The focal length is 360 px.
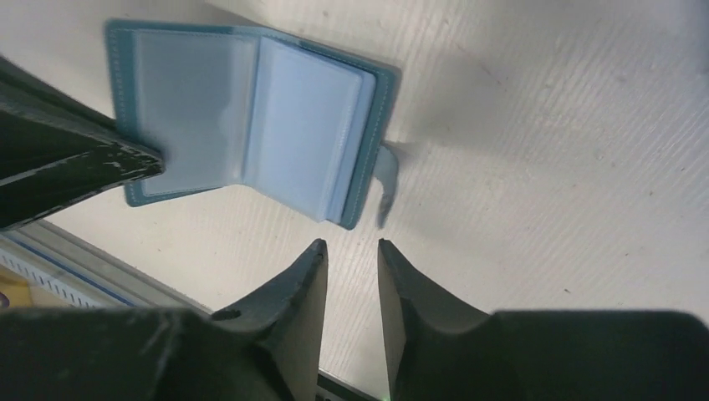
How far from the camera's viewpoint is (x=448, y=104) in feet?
0.616

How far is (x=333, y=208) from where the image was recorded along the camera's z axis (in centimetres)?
22.7

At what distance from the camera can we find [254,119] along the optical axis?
21.8 centimetres

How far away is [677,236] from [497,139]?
0.104 meters

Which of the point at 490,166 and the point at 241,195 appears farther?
the point at 241,195

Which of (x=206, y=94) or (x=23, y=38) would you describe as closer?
(x=206, y=94)

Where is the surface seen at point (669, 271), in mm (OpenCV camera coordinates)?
(170, 37, 190)

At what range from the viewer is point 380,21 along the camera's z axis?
18.0cm

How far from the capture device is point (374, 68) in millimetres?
191

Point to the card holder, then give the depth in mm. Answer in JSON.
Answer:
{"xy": [302, 125], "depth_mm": 209}

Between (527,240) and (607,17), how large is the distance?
0.116 metres

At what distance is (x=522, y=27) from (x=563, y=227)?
108mm

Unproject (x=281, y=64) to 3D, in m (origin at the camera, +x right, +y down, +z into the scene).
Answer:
(-0.040, -0.077, 0.200)

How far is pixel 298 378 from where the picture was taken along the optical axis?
7.6cm

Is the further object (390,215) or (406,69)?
(390,215)

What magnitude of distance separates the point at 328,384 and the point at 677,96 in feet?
1.067

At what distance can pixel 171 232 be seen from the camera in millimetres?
305

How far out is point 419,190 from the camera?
0.215m
